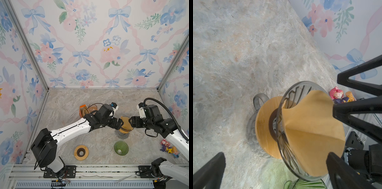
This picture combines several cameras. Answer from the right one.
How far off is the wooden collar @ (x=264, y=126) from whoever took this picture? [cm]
16.7

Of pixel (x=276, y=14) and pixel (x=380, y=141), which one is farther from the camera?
pixel (x=276, y=14)

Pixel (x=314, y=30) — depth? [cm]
56.3

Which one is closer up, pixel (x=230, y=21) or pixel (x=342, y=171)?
pixel (x=342, y=171)

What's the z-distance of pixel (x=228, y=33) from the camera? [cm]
30.3

